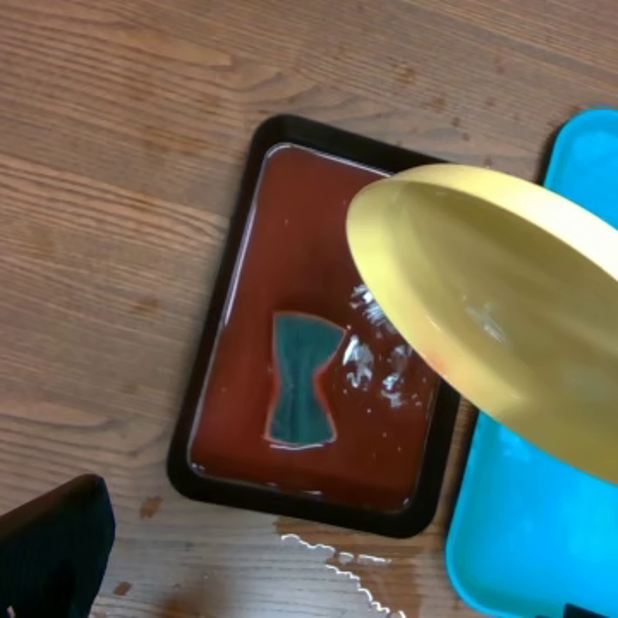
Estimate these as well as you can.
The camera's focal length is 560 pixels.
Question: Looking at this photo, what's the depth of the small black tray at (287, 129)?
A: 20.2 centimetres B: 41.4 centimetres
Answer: B: 41.4 centimetres

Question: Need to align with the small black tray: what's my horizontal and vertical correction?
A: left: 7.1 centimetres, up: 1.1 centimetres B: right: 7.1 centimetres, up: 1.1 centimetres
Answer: A: left: 7.1 centimetres, up: 1.1 centimetres

